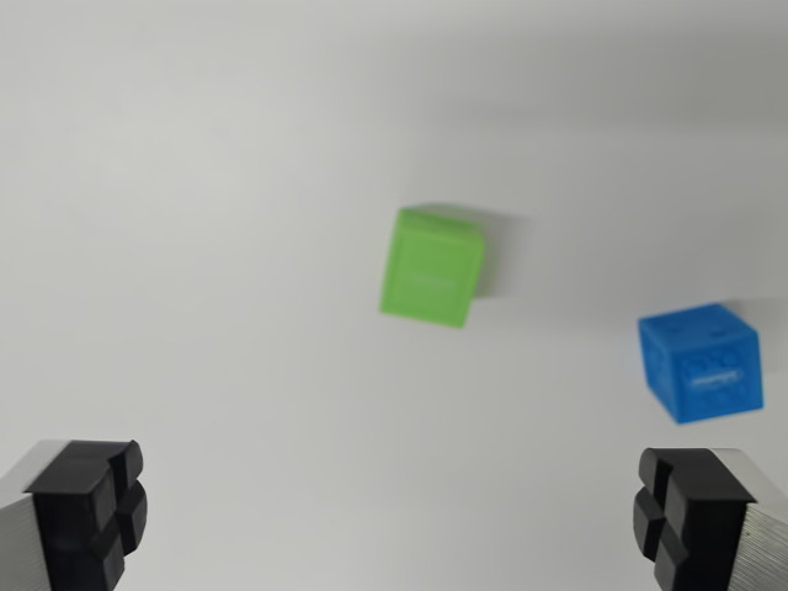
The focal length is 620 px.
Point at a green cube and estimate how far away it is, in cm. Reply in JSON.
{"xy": [431, 269], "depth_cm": 37.1}
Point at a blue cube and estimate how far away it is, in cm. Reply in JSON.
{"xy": [699, 362], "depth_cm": 38.3}
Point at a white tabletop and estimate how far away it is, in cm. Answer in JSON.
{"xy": [222, 246], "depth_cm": 42.5}
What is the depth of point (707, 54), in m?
0.377
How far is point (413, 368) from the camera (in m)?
0.449
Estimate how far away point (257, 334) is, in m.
0.444
